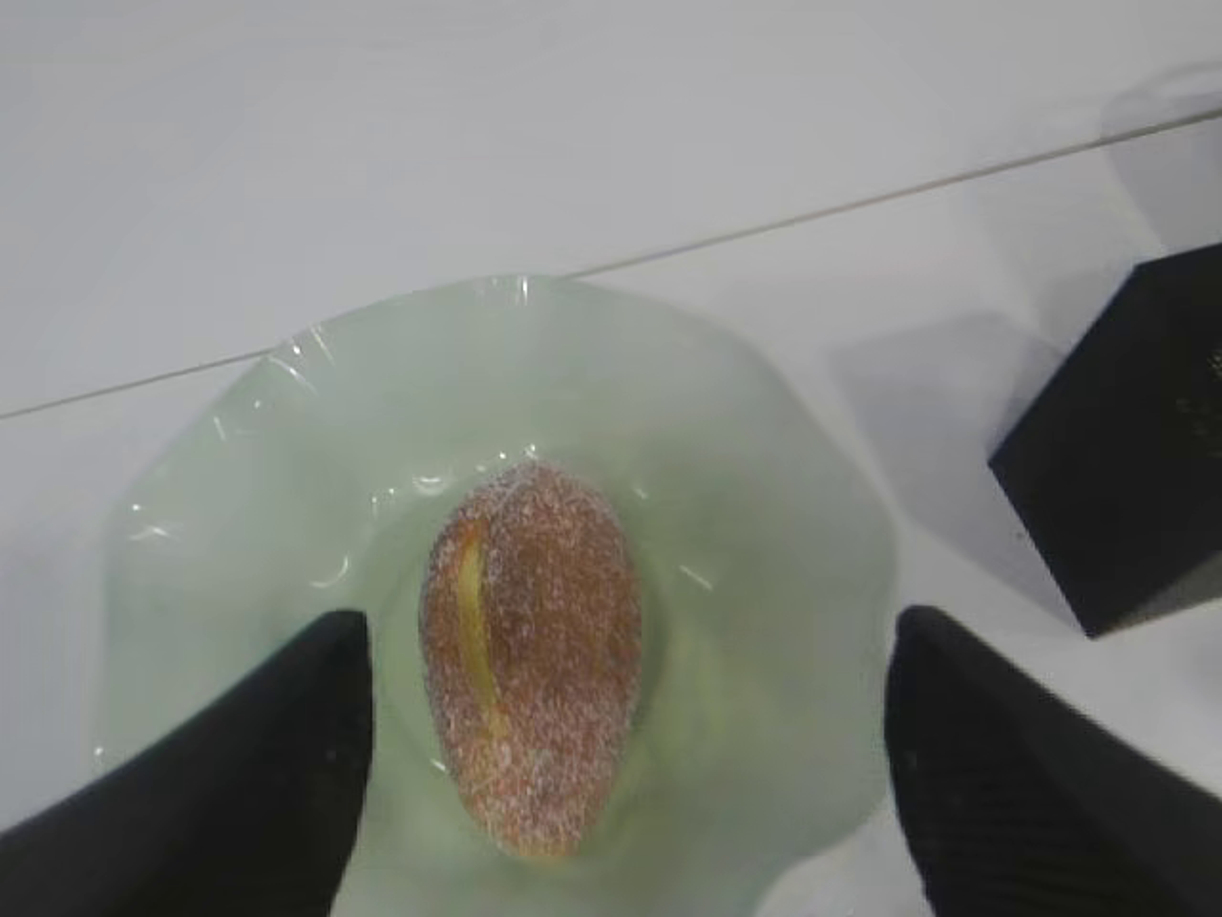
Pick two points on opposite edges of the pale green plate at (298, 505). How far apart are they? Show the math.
Actual size ≈ 21.1 cm
Edge pixels: (107, 597), (888, 597)
Apparent size = 888 - 107 = 781 px
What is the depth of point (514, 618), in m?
0.24
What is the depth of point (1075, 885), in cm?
7.5
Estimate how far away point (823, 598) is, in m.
0.27
